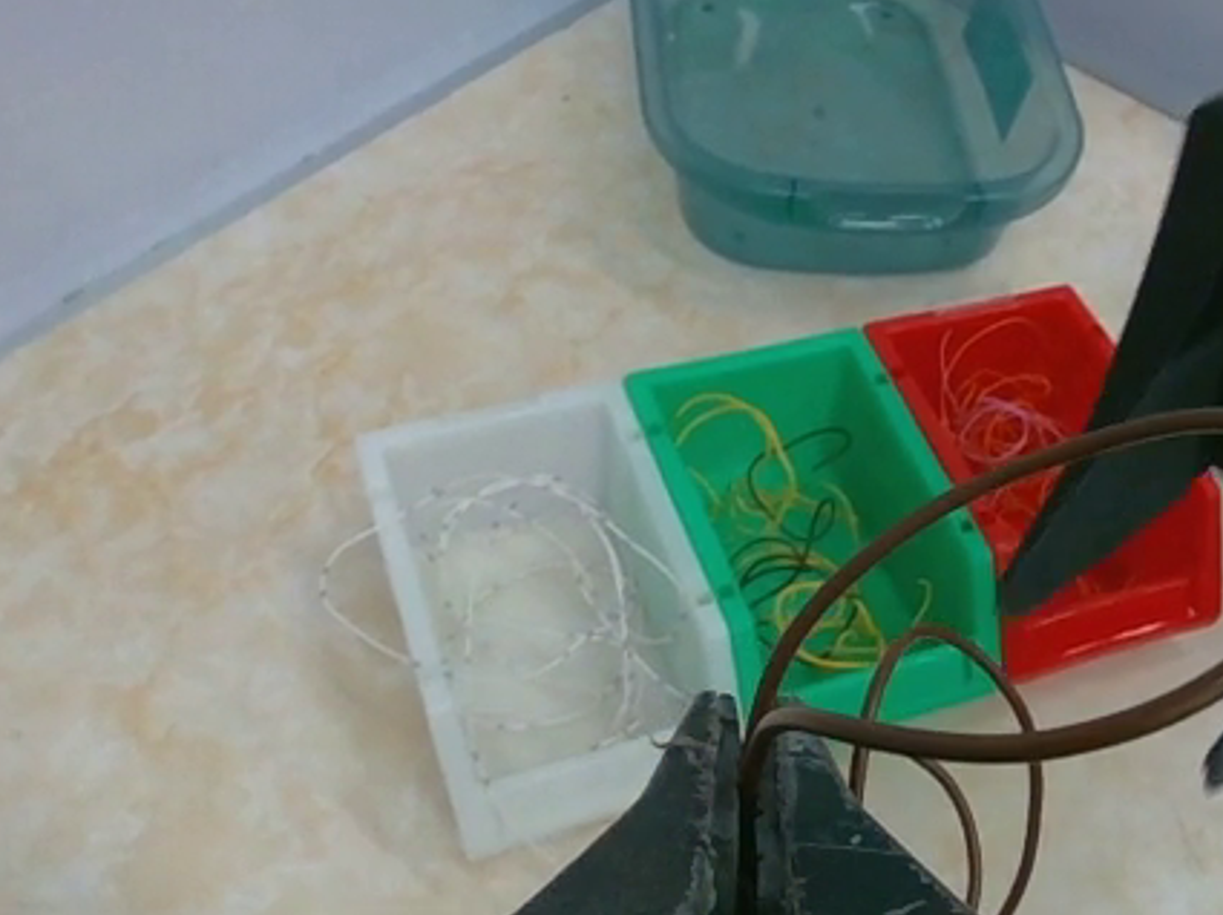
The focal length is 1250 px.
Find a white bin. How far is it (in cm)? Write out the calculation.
Location: (539, 772)
Edges: (411, 649), (699, 570)
Size in the image = sqrt((699 - 411)^2 + (649 - 570)^2) = 299 px
Physical size ≈ 11.8 cm
Distance from the camera = focal length * physical size / size in the image = 1250 * 11.8 / 299 = 49.3 cm
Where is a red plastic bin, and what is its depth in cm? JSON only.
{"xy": [997, 366], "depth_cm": 62.9}
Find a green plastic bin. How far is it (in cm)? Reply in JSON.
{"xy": [810, 381], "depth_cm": 59.5}
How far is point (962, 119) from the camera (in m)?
0.819
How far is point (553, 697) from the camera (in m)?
0.554
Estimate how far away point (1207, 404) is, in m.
0.294
